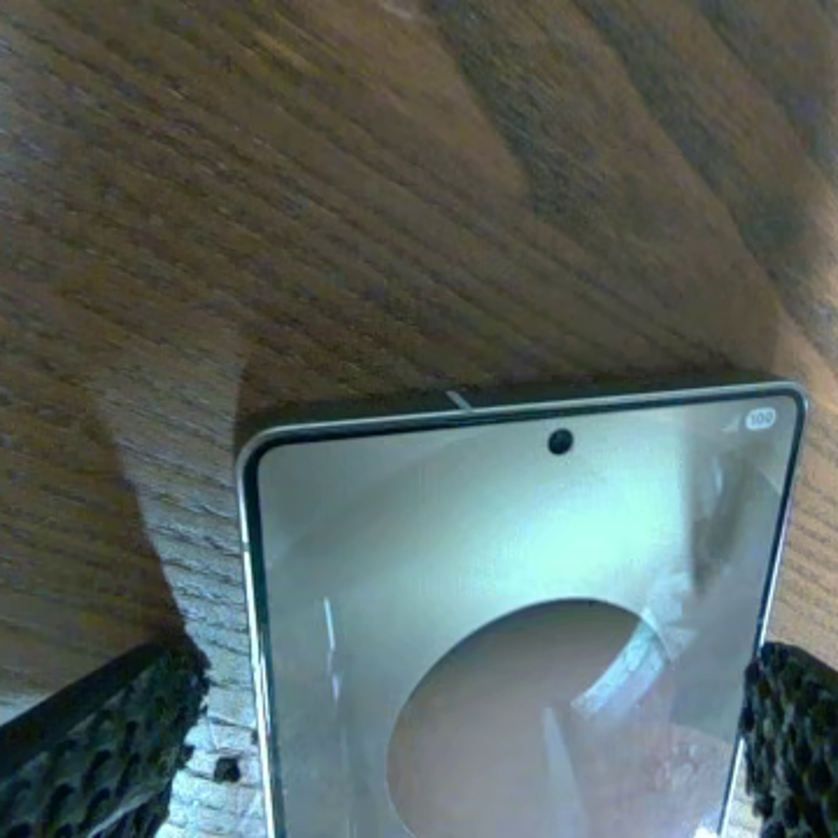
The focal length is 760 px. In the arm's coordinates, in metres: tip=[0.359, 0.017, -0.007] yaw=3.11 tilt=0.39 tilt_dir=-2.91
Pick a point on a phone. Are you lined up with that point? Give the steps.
Phone: pixel (513, 545)
Spot straight below the gripper: (443, 663)
Offset right in the image ~ 0.009 m
Offset up in the image ~ 0.016 m
Image right, in the arm's axes = (cos(yaw), sin(yaw)) = (cos(3.11), sin(3.11)) = (-1.000, 0.032)
Image up, in the arm's axes = (-sin(yaw), cos(yaw)) = (-0.032, -1.000)
Move = offset right * image right + offset up * image up = 0.009 * (-1.000, 0.032) + 0.016 * (-0.032, -1.000) = (-0.010, -0.016) m
Target = tip + move = (0.359, 0.017) + (-0.010, -0.016) = (0.349, 0.001) m
Length of the move = sqrt((-0.010)**2 + (-0.016)**2) = 0.019 m
Lined up (within 0.02 m)? 0.019 < 0.02, so yes
